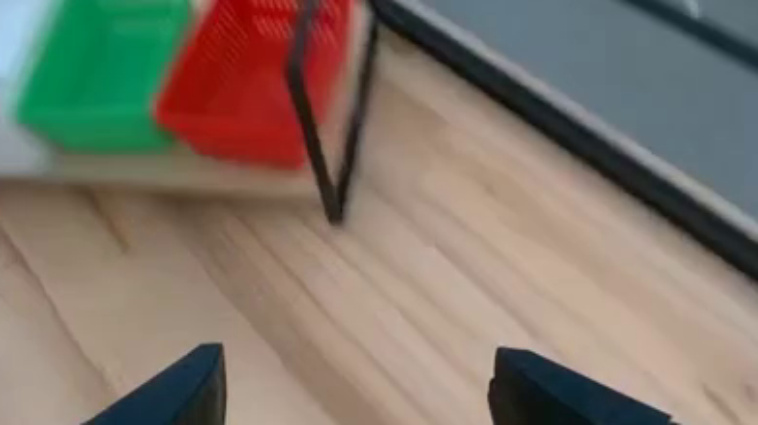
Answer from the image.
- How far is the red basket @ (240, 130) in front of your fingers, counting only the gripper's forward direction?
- Approximately 35.1 cm.
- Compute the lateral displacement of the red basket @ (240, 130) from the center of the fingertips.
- 5.8 cm left.
